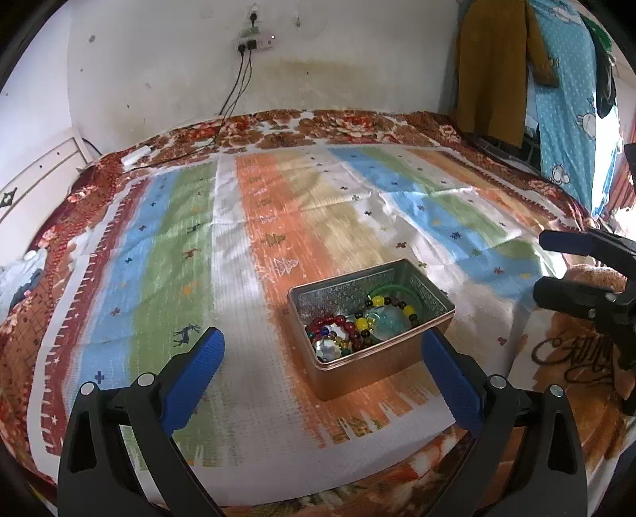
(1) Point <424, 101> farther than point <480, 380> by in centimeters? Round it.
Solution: My estimate is 106 centimetres.
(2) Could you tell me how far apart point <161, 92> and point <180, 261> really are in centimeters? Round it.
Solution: Approximately 98 centimetres.
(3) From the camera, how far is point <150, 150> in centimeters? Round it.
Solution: About 77 centimetres from the camera.
